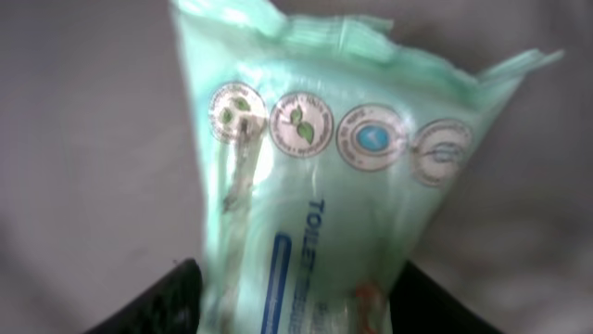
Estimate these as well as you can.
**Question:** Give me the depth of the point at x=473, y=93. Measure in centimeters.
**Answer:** ~8.7 cm

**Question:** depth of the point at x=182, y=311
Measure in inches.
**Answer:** ~2.8 in

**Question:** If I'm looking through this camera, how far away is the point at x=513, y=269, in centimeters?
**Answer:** ~10.2 cm

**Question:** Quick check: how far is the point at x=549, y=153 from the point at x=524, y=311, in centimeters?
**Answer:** ~5.9 cm

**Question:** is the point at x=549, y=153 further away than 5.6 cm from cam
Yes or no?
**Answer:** yes

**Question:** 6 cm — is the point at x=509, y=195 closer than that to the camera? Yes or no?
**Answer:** no

